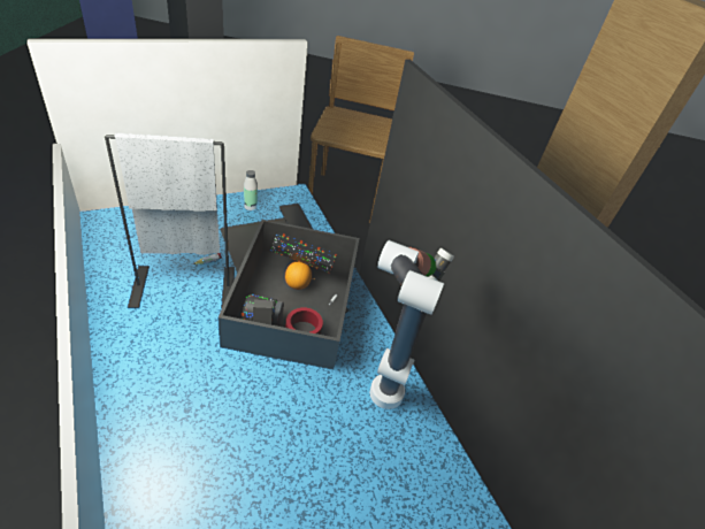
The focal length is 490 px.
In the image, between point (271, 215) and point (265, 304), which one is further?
point (271, 215)

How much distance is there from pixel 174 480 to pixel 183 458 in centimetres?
4.7

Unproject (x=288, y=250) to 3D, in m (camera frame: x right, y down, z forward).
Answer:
(-0.182, -0.041, 1.391)

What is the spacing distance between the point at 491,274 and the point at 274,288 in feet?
2.12

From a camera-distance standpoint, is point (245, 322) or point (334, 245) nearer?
point (245, 322)

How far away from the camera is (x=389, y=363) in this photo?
1122 millimetres

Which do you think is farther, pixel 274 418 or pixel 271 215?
pixel 271 215

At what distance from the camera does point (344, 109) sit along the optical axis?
2.84 meters

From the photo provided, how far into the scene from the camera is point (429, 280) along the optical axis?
92.8cm

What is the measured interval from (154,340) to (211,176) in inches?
17.68

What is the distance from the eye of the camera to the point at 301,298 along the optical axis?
1.43 metres

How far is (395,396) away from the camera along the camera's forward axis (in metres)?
1.20

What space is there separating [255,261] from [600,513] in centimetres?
114.4

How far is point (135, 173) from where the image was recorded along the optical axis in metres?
1.12

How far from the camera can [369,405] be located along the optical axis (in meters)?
1.21

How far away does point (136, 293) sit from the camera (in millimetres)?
1343

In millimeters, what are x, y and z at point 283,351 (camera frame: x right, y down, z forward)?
(-174, 219, 1242)
